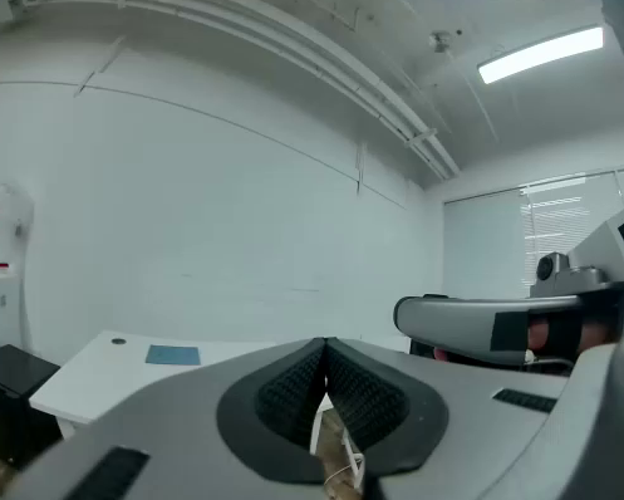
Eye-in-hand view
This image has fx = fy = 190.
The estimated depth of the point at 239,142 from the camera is 1.17m.
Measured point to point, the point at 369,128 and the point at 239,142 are 1.50m apart.
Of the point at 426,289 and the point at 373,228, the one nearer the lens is the point at 373,228.
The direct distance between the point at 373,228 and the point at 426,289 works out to 1.17m.
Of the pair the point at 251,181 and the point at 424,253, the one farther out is the point at 424,253.
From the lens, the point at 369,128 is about 1.87m away.
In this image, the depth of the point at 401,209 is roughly 2.05m.
